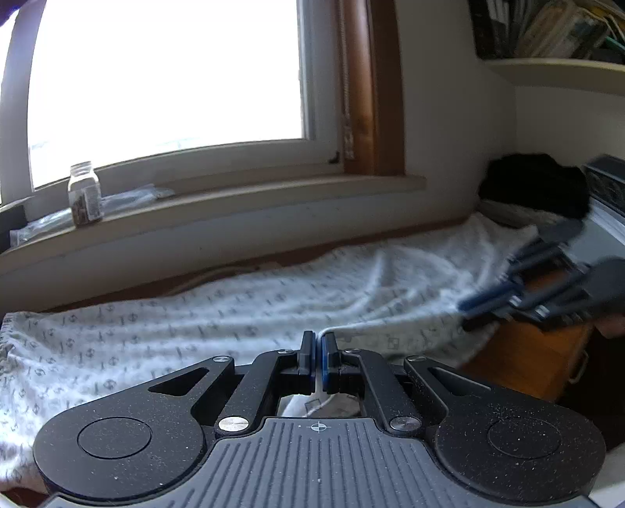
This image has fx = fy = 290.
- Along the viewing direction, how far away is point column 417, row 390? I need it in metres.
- Its depth is about 0.076 m.
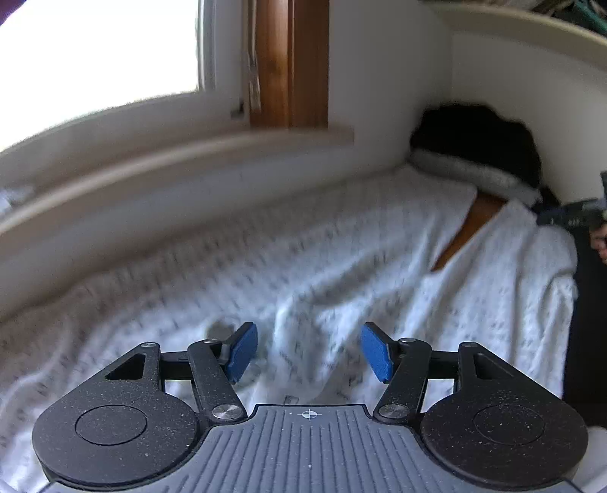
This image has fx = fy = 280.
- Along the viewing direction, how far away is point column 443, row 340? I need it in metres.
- Its depth is about 0.186 m.
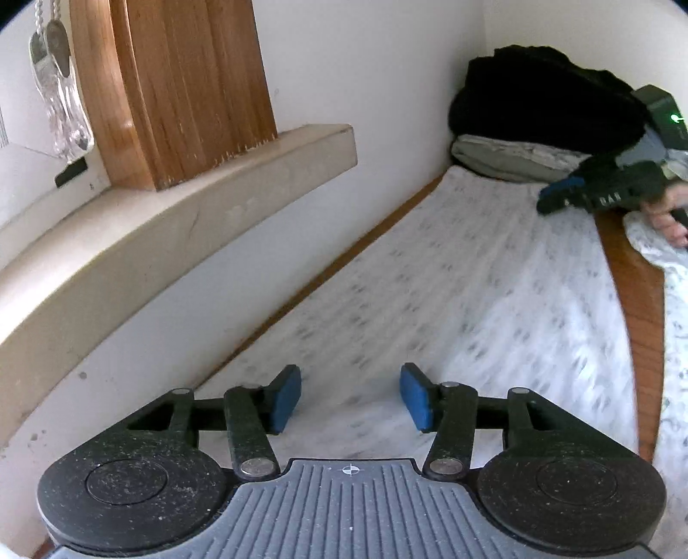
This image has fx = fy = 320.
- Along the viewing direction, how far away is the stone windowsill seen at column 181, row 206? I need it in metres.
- Its depth is about 0.107 m.
